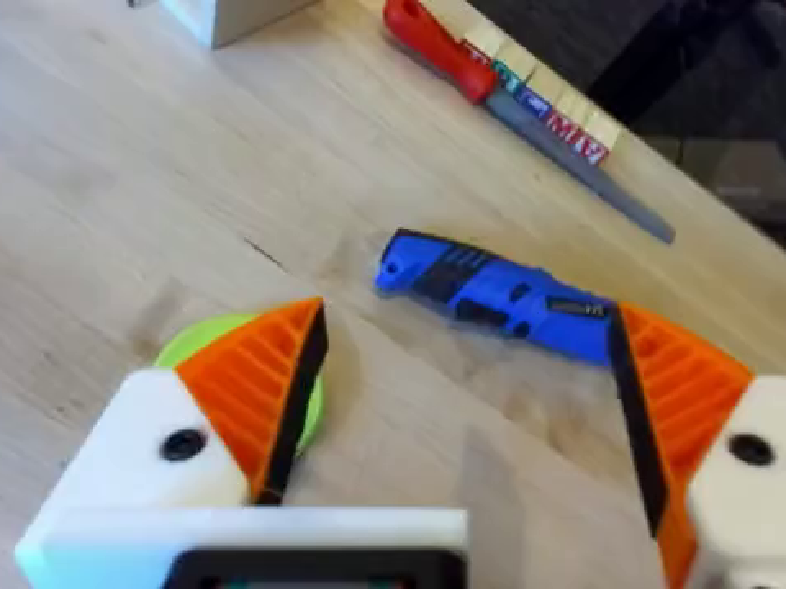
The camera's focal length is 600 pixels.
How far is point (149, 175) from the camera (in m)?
0.356
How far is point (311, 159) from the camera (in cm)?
40.6
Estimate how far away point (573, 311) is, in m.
0.387
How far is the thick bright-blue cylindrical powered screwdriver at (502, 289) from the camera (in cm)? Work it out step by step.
Physical size ~ 4.7 cm
Edge pixels: (489, 331), (512, 262)
Apparent size = sqrt((512 - 489)**2 + (331 - 262)**2) = 73 px
Distance = focal length * physical size / apparent size = 600 * 4.7 / 73 = 38.6 cm
